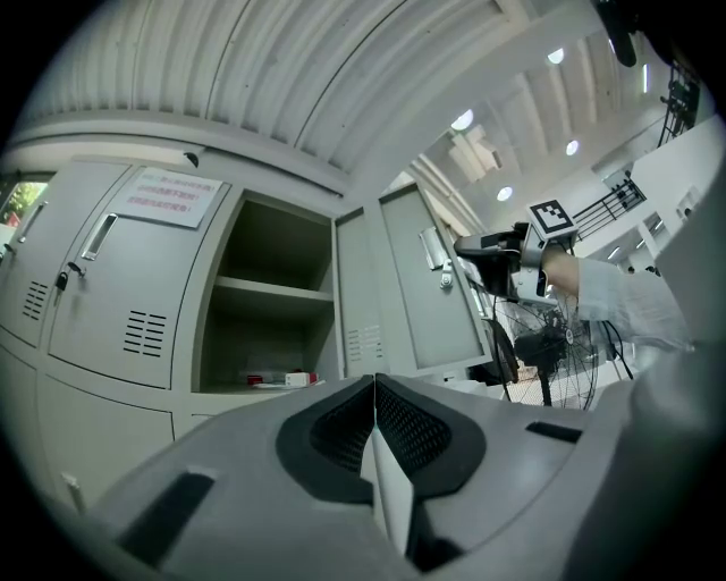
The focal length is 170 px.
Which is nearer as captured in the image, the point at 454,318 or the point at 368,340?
the point at 454,318

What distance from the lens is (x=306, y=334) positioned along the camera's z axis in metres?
0.60

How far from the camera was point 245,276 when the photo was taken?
21.83 inches

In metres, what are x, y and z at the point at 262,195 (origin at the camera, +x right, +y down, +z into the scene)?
(-0.259, -0.234, 0.348)

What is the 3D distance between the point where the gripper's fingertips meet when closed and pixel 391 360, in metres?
0.17

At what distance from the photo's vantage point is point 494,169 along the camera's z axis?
3293 millimetres

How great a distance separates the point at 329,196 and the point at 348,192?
159 millimetres

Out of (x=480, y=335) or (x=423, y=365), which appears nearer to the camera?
(x=480, y=335)

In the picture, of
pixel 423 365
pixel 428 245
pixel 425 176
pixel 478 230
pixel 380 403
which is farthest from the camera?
pixel 478 230

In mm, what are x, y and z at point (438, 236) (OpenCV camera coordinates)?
(129, -102, 298)

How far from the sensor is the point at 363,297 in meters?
0.34

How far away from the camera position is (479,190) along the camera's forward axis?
3909 mm

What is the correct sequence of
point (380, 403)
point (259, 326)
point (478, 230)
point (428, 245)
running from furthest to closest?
point (478, 230), point (259, 326), point (428, 245), point (380, 403)

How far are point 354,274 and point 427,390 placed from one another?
313 millimetres

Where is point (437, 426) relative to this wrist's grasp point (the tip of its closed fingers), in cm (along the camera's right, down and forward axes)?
(1.9, 0.1, -5.4)

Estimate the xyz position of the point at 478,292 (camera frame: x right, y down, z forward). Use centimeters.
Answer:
(254.6, 1.9, 361.1)

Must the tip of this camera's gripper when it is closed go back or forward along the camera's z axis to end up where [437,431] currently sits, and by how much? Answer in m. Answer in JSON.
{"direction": "back", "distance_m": 0.055}

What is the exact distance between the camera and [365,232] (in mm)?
394

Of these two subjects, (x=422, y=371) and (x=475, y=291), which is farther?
(x=475, y=291)

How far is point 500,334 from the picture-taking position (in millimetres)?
1624

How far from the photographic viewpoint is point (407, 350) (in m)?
0.26

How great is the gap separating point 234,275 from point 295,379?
1.490ft

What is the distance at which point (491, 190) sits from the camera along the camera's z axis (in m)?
3.86

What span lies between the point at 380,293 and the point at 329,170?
132.9cm

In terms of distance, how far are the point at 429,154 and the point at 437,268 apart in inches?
168.33

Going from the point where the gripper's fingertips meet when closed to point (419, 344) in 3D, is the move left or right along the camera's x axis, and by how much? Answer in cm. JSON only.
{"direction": "right", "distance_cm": 7.2}

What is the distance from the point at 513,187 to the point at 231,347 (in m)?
6.54
